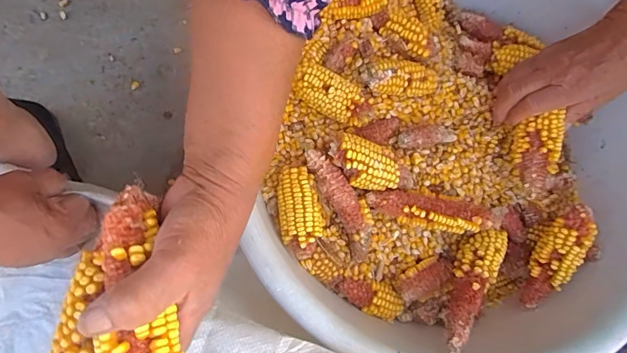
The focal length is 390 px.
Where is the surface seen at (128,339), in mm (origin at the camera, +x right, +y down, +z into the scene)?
(-100, 88, 207)

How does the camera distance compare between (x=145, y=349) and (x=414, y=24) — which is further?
(x=414, y=24)

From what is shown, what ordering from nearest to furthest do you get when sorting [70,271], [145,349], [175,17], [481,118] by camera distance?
[145,349] → [70,271] → [481,118] → [175,17]

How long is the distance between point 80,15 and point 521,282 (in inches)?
26.12

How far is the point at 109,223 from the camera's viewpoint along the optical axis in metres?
0.224

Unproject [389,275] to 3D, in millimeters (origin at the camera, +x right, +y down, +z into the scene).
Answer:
(85, 113, 443)

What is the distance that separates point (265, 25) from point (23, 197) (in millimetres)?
246

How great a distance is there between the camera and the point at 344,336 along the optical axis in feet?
1.097

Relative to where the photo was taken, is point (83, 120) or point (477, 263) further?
point (83, 120)

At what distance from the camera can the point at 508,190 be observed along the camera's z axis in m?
0.476

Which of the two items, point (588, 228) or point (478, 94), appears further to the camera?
point (478, 94)

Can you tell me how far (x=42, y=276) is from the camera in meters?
0.396

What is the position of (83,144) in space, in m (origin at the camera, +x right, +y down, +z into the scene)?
(-0.291, -0.041, 0.492)

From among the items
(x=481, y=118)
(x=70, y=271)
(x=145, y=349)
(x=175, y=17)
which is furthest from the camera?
(x=175, y=17)

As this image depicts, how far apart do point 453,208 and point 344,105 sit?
0.510 ft

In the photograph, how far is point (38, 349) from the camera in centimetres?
37.8

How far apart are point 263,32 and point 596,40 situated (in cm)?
34.5

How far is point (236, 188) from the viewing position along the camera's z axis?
0.771 ft

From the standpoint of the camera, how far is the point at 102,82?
51.1cm

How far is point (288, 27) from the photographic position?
0.779 ft

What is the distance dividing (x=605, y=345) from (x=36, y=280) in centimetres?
55.8

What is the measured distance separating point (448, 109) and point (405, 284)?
0.215 metres

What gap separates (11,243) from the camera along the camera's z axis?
0.303 metres
